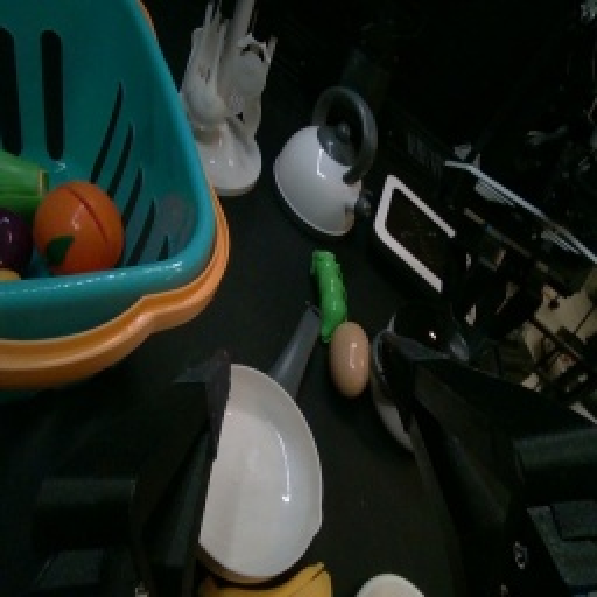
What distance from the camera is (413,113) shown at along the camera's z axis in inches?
29.65

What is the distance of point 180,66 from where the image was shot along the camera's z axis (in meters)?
0.509

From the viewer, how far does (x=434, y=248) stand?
1.763 feet

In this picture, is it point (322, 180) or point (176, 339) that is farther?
point (322, 180)

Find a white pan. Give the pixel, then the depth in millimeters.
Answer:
(262, 467), 268 millimeters

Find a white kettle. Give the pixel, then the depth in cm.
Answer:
(325, 178), 44.4 cm

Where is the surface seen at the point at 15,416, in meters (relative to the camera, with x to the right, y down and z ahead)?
(-0.184, 0.056, 0.234)

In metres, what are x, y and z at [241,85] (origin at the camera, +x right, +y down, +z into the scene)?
(-0.063, -0.175, 0.394)

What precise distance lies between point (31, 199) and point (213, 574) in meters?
0.240

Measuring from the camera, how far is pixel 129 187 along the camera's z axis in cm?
28.6

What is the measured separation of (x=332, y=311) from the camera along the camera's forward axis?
381 mm

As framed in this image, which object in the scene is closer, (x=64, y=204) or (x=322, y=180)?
(x=64, y=204)

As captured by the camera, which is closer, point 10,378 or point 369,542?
point 10,378

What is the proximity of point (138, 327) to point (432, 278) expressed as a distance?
418 millimetres

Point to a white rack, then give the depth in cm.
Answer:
[227, 94], 39.7 cm

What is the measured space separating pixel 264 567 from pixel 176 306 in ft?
0.445

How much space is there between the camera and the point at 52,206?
0.250 metres

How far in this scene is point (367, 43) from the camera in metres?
0.558

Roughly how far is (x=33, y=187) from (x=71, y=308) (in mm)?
174

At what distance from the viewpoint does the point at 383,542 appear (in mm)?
309
